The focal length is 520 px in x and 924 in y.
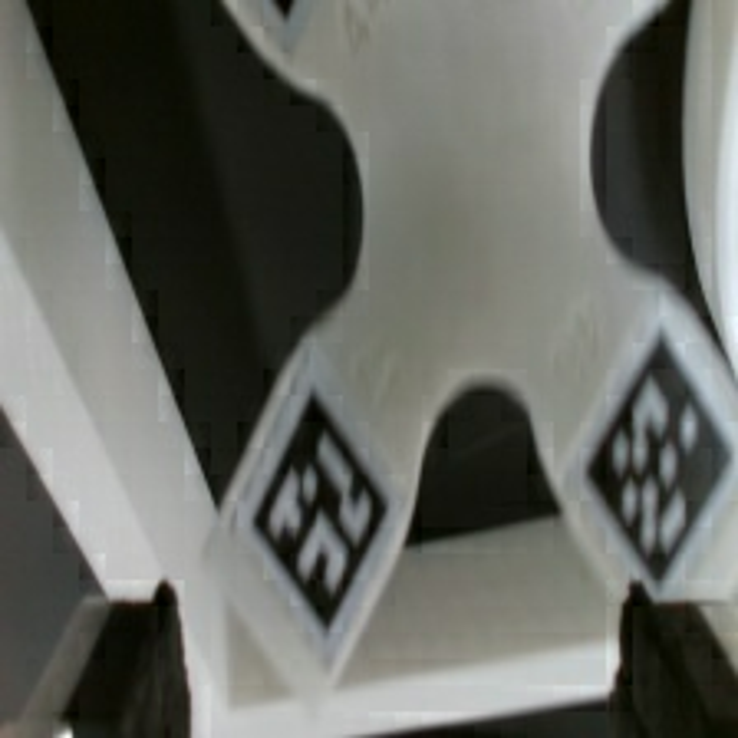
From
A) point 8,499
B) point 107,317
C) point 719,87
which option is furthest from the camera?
point 8,499

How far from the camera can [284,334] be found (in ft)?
0.523

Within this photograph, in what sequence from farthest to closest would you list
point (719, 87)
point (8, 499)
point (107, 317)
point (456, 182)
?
point (8, 499) → point (107, 317) → point (719, 87) → point (456, 182)

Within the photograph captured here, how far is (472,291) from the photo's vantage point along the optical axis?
97 mm

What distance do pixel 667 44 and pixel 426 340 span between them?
0.080m

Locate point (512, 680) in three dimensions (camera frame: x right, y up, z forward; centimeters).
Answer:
(4.6, -6.0, 17.5)

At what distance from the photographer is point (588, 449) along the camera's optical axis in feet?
0.321

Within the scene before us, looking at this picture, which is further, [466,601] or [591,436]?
[466,601]

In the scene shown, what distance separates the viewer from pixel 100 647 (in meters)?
0.074

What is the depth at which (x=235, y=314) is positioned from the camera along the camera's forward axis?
156mm

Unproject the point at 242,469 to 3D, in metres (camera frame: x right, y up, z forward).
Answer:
(-0.026, -0.012, 0.101)

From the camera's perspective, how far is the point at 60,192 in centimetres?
12.6

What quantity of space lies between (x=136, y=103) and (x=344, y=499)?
81 mm

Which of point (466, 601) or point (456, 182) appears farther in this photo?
point (466, 601)

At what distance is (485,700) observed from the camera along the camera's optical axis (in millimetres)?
176

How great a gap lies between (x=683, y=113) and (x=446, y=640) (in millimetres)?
115

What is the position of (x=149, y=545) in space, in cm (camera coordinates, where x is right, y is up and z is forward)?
(-6.5, -3.0, 15.1)

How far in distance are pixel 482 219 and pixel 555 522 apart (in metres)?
0.117

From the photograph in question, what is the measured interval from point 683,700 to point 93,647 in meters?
0.082

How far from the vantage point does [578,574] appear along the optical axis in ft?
0.600

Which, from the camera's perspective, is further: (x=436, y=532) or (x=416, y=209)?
(x=436, y=532)

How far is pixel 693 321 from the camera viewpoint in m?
0.093

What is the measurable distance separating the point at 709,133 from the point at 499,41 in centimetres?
6.9
